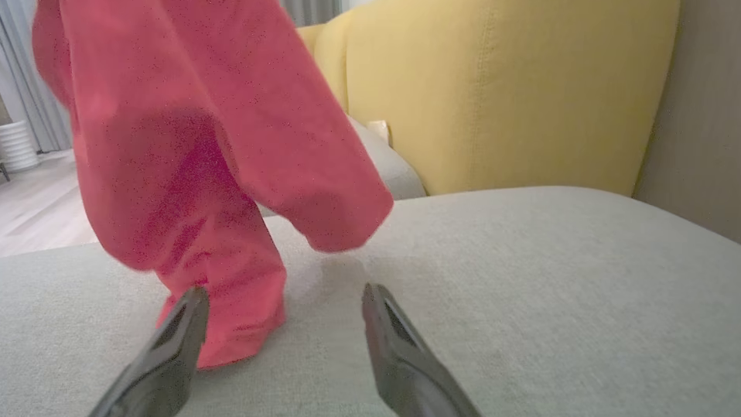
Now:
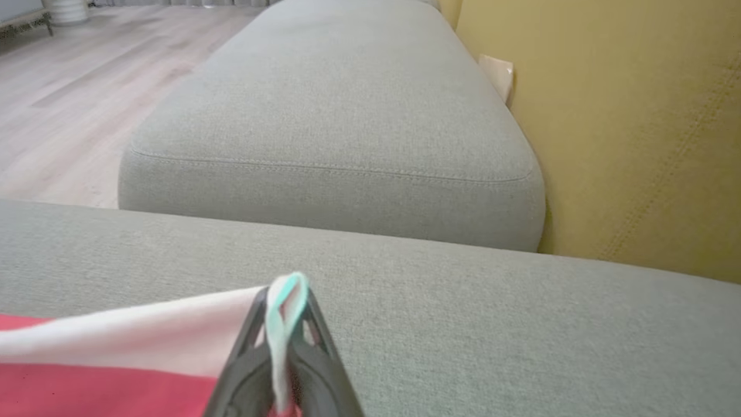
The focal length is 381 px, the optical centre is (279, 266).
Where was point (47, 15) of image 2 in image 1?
[2, 165]
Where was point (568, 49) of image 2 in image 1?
[409, 101]
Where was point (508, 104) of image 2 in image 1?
[390, 145]
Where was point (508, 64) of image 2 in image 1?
[383, 121]
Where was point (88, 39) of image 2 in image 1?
[44, 178]
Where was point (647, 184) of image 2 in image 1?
[467, 155]
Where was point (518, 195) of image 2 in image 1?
[403, 186]
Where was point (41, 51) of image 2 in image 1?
[3, 194]
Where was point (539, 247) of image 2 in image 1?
hidden
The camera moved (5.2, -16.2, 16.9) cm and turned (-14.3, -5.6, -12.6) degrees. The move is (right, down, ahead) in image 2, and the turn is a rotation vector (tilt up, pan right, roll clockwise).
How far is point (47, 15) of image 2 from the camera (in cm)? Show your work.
In image 1: (2, 165)
Lens distortion: too large to triangulate
Depth: about 251.2 cm
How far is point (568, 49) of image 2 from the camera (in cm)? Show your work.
In image 1: (409, 101)
Lens distortion: too large to triangulate
Depth: about 47.9 cm
